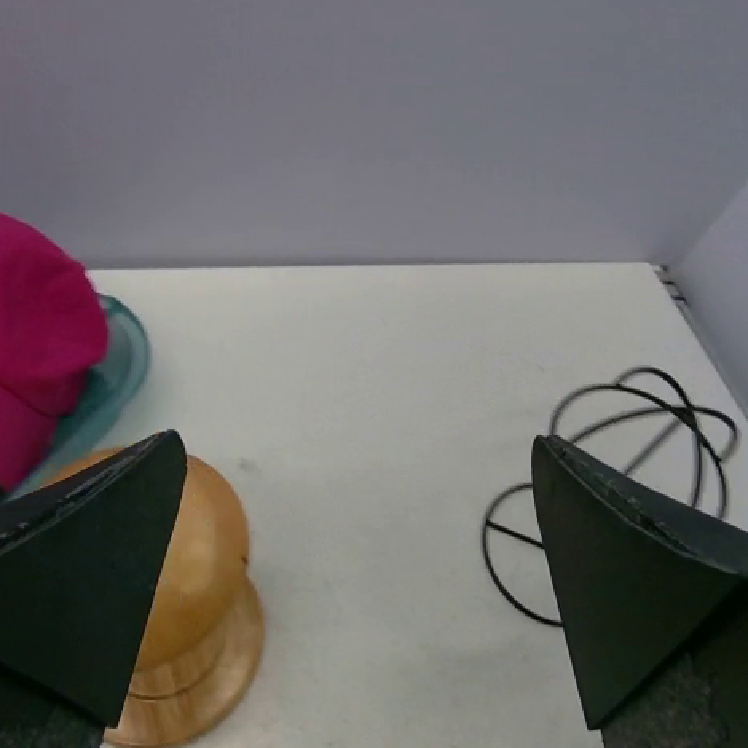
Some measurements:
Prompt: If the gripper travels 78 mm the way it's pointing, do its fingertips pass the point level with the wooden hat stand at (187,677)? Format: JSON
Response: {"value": true}

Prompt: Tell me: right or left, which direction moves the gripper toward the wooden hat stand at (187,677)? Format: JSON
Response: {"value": "left"}

